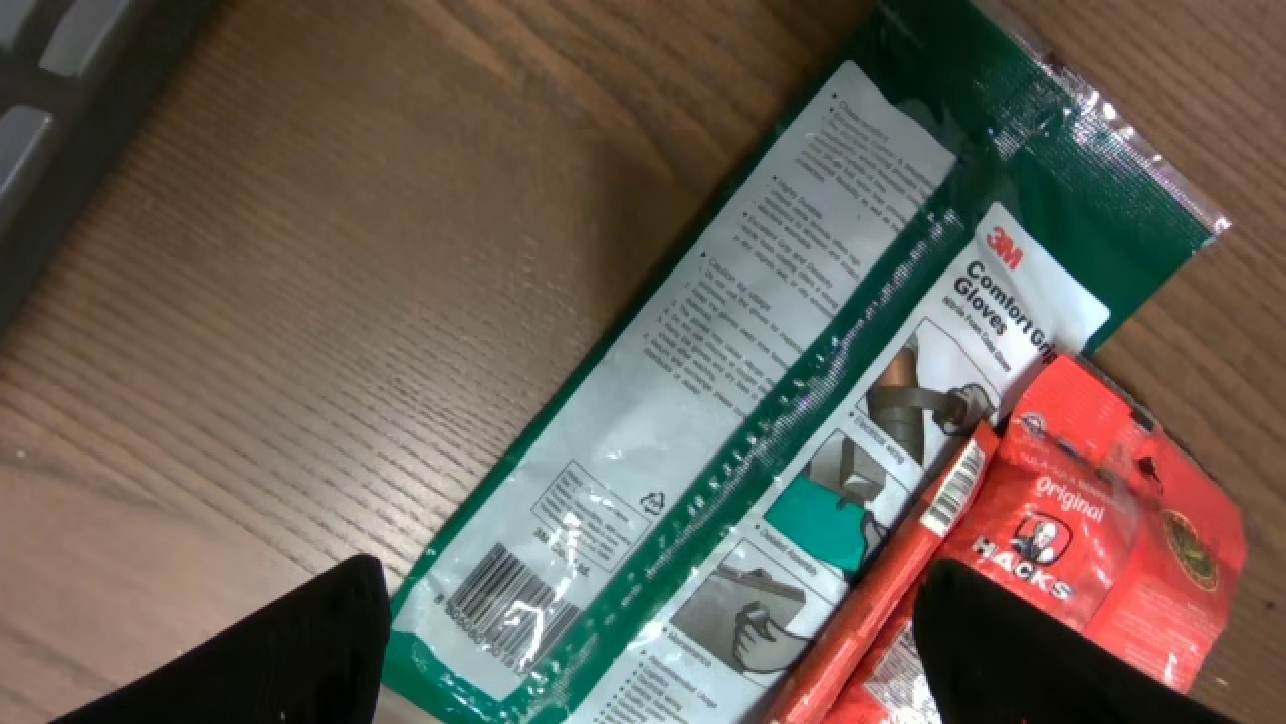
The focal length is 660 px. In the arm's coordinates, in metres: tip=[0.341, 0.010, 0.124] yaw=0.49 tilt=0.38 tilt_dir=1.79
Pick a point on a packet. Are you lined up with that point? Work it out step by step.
Packet: pixel (945, 232)
Where the gripper would land: (606, 435)
Error right in the picture ≈ 0.112 m
Error up in the picture ≈ 0.067 m
Picture right, in the arm's axes = (cos(yaw), sin(yaw)) = (cos(0.49), sin(0.49)) = (0.882, 0.471)
Picture up, in the arm's axes = (-sin(yaw), cos(yaw)) = (-0.471, 0.882)
Move = error right * picture right + error up * picture up = 0.112 * (0.882, 0.471) + 0.067 * (-0.471, 0.882) = (0.067, 0.112) m
New position = tip + move = (0.341, 0.010) + (0.067, 0.112) = (0.408, 0.122) m
Distance to move = sqrt(0.067^2 + 0.112^2) = 0.131 m
Lined up (within 0.02 m)? 0.131 >= 0.02, so no
